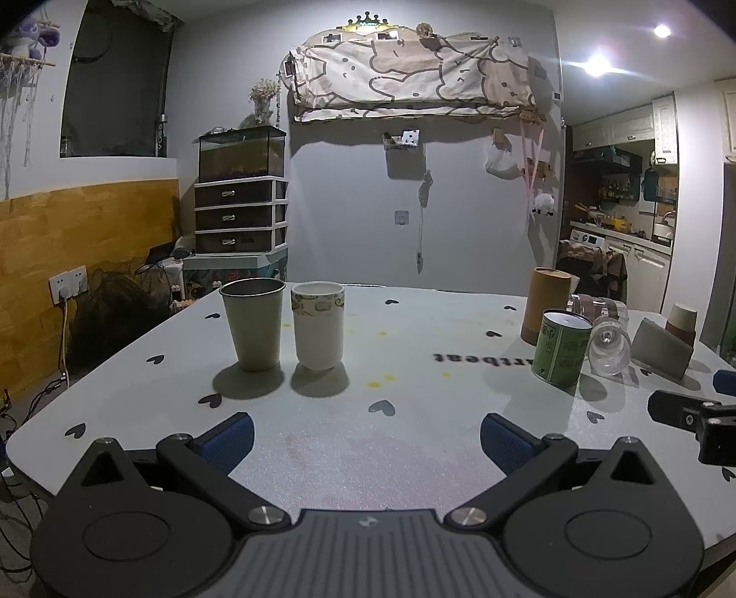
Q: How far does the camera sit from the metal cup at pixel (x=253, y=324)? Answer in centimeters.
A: 39
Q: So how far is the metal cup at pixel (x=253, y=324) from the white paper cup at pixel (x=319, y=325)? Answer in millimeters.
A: 78
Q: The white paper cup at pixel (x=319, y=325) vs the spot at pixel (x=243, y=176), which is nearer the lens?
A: white paper cup at pixel (x=319, y=325)
